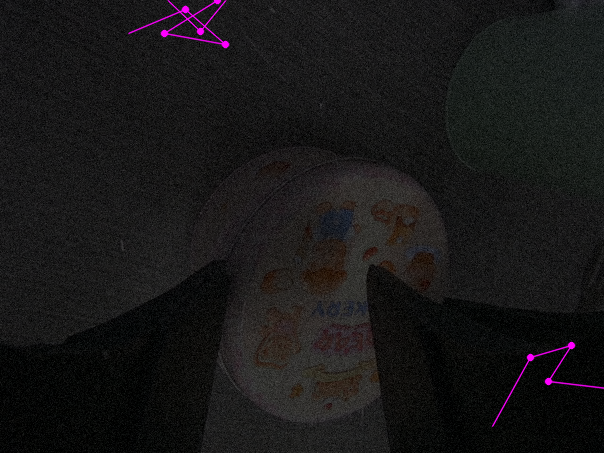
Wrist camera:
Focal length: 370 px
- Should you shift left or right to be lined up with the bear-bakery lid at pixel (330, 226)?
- Measured against the claw, the bear-bakery lid at pixel (330, 226) lies right.
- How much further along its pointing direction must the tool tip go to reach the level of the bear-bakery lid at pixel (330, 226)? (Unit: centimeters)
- Only counting the approach direction, the bear-bakery lid at pixel (330, 226) is forward of the fingertip plane by 1.8 cm.
